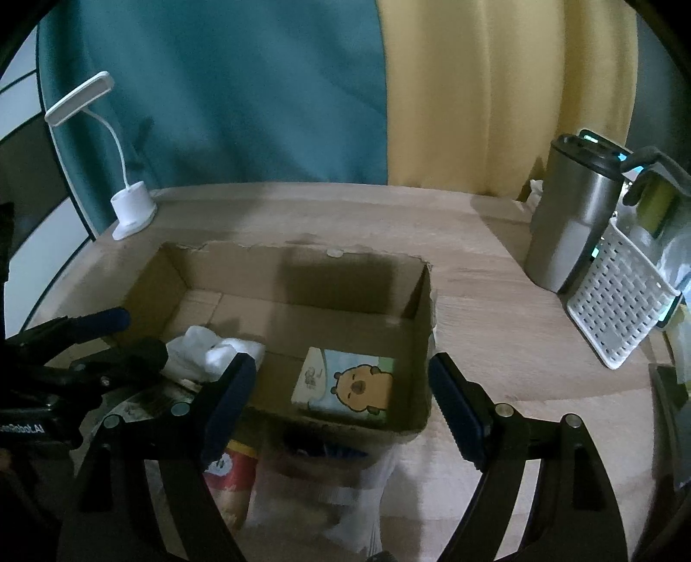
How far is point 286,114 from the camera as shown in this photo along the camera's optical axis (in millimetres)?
359

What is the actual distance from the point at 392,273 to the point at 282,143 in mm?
340

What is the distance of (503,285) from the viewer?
9.91 inches

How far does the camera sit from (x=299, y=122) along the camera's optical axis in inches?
14.49

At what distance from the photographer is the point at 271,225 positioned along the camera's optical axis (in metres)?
0.369

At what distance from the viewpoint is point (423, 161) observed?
379 mm

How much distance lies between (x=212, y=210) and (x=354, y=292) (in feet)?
1.125

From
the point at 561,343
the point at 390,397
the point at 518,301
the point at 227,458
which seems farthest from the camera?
the point at 518,301

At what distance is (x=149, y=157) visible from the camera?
444mm

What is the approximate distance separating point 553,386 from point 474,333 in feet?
0.308

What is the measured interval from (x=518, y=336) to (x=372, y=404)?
0.519 feet

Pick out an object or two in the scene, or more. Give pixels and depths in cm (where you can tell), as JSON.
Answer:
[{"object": "tumbler", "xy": [570, 221]}, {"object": "brown cardboard box", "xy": [302, 277], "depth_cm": 22.6}, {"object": "lamp", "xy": [130, 208], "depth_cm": 38.9}, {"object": "pale wood-grain table", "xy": [497, 311], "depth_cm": 23.0}, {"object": "teal curtain", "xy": [242, 95], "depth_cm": 33.4}, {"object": "basket", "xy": [618, 303]}]

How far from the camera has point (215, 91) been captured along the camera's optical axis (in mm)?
326

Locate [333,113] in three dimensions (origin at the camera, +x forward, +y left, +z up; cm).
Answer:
(35.0, 1.4, 26.0)

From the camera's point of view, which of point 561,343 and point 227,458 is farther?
point 561,343

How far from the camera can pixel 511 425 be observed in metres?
0.060

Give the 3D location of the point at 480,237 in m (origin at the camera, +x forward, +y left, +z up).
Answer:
(0.314, -0.181, 0.061)

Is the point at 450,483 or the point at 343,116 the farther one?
the point at 343,116
